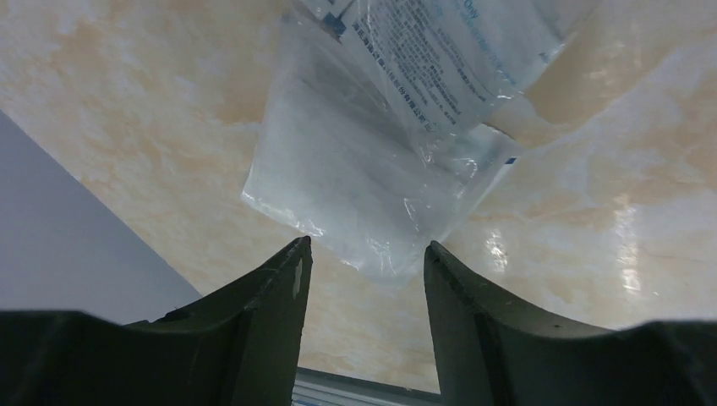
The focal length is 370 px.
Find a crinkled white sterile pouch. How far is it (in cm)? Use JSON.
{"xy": [342, 182], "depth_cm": 16.3}
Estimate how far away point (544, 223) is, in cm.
14.3
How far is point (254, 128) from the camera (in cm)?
16.7
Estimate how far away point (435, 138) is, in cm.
12.4
